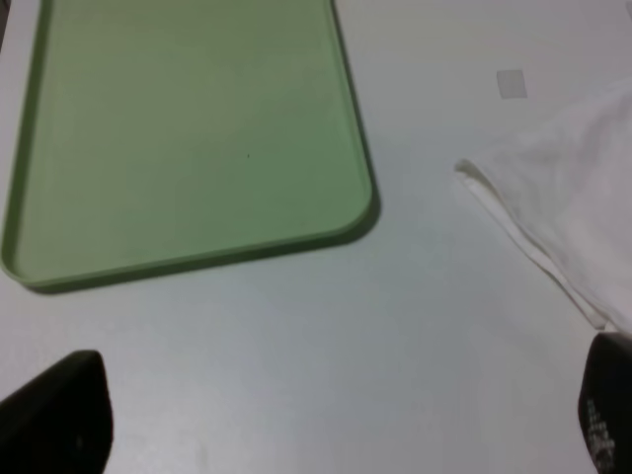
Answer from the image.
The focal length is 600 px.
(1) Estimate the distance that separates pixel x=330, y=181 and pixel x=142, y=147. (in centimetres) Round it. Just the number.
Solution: 15
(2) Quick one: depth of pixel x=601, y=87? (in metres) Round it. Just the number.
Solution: 0.44
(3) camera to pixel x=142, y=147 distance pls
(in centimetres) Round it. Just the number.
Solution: 46
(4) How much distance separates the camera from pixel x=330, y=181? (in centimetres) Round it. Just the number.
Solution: 43
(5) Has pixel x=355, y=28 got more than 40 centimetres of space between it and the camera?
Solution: yes
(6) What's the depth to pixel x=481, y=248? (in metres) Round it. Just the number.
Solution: 0.38
